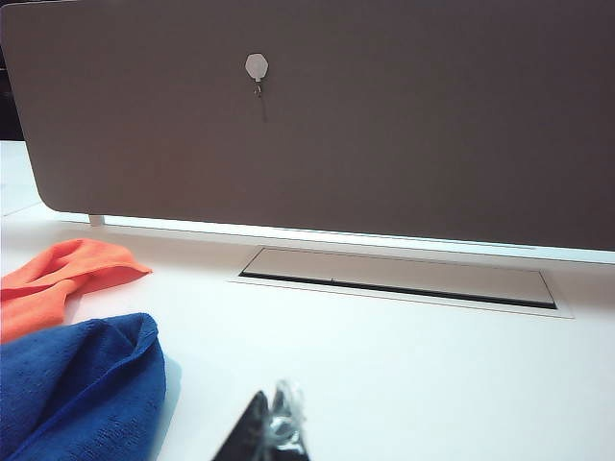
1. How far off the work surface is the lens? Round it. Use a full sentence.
The lens's height over the work surface is 26 centimetres.
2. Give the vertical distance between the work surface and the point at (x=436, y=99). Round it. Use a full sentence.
The point at (x=436, y=99) is 21 centimetres above the work surface.
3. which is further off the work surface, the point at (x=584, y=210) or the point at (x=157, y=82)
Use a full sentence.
Of the point at (x=584, y=210) and the point at (x=157, y=82), the point at (x=157, y=82) is higher.
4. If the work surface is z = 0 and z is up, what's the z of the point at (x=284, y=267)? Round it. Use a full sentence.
Relative to the work surface, the height of the point at (x=284, y=267) is 0 centimetres.
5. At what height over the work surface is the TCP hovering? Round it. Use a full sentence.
The fingertips are 19 centimetres off the work surface.
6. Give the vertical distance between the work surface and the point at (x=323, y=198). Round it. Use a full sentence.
Relative to the work surface, the height of the point at (x=323, y=198) is 7 centimetres.
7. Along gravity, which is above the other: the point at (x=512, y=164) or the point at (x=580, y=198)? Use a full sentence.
Of the point at (x=512, y=164) and the point at (x=580, y=198), the point at (x=512, y=164) is higher.
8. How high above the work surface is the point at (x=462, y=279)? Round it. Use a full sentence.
Relative to the work surface, the height of the point at (x=462, y=279) is 0 centimetres.
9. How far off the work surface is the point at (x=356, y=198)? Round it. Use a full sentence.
Relative to the work surface, the height of the point at (x=356, y=198) is 7 centimetres.
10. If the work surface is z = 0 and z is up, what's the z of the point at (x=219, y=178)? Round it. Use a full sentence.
The point at (x=219, y=178) is 9 centimetres above the work surface.
